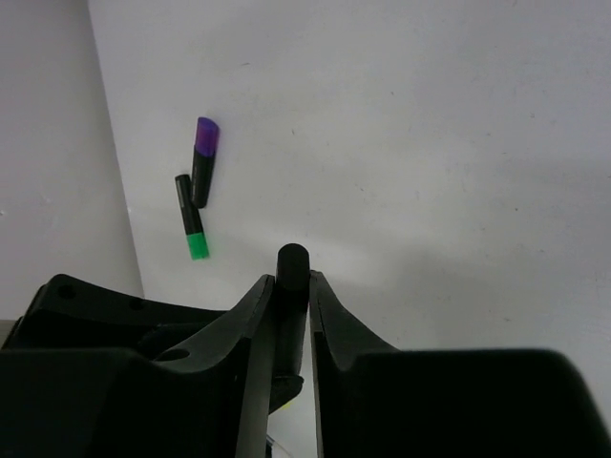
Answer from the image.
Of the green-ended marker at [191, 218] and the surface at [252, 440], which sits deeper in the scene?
The green-ended marker at [191, 218]
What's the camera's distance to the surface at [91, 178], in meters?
0.65 meters
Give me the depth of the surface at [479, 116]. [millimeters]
196 millimeters
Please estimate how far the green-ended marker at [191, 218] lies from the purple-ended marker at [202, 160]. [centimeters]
9 centimeters
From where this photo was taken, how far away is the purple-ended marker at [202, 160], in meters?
0.39 meters
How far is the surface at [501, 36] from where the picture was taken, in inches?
7 inches
